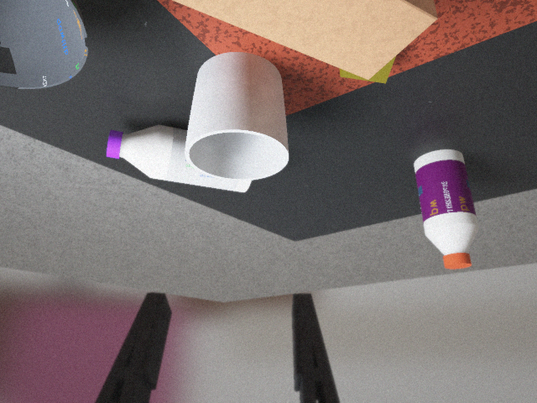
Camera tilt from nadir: 67 deg
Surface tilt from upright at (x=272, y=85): 4 deg
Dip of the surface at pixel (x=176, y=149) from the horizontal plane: 73 deg
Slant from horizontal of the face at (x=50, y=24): 56 deg
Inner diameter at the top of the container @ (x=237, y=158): 0.085 m
